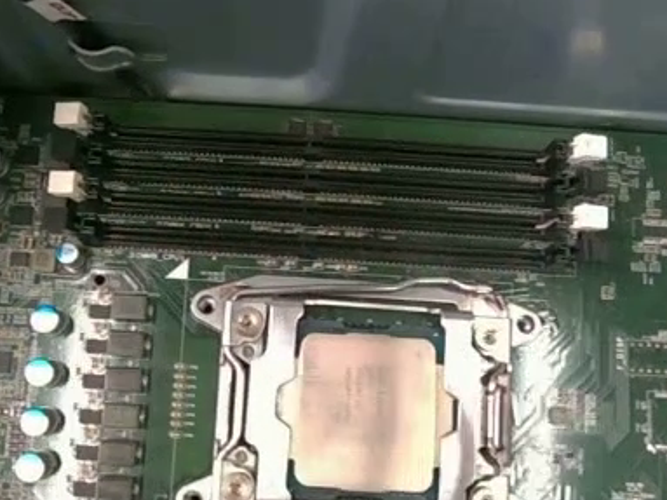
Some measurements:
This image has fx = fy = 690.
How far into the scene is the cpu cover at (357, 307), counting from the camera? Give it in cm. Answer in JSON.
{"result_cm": 20.2}
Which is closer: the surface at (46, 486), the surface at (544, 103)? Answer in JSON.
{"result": "surface at (46, 486)"}
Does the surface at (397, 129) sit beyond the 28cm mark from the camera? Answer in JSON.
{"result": false}
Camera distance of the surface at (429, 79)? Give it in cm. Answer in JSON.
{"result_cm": 20.2}
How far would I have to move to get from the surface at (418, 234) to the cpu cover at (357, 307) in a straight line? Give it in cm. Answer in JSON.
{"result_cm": 3.0}
